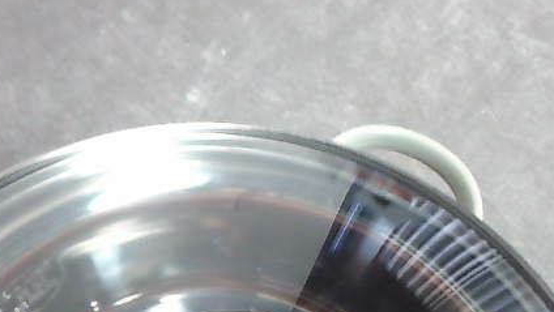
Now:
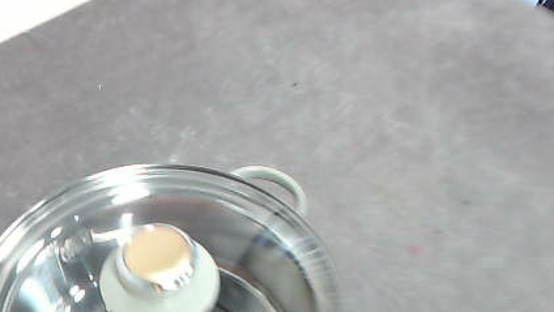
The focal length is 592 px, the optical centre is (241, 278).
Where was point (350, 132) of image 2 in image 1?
[465, 55]
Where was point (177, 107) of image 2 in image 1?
[195, 11]
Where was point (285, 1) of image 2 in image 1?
out of view
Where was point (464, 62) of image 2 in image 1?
out of view
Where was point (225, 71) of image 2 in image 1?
out of view
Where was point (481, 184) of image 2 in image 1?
out of view
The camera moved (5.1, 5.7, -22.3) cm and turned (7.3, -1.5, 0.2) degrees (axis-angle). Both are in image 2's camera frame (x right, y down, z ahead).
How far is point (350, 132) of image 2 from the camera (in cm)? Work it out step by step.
In image 1: (465, 55)
Lens distortion: small
Without the rotation = (465, 55) rotated by (-7.3, 1.5, -0.2) degrees = (473, 135)
Parallax in x = 473 - 350 = 123 px
Pixels from centre = 473 - 241 = 232 px
Depth = (focal length * move right - pixels from centre * move ahead) / parallax = (592 * 5.1 - 232 * (-22.3)) / 123 = (3019.2 - (-5173.6)) / 123 = 8192.8 / 123 = 66.6 cm
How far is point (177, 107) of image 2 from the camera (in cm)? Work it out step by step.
In image 1: (195, 11)
Lens distortion: small
Without the rotation = (195, 11) rotated by (-7.3, 1.5, -0.2) degrees = (212, 98)
Parallax in x = 212 - 177 = 35 px
Pixels from centre = 212 - 241 = -29 px
Depth = (focal length * move right - pixels from centre * move ahead) / parallax = (592 * 5.1 - (-29) * (-22.3)) / 35 = (3019.2 - 646.7) / 35 = 2372.5 / 35 = 67.8 cm
